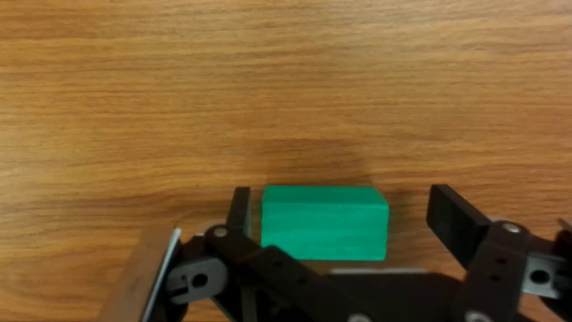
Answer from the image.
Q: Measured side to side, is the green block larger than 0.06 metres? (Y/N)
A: N.
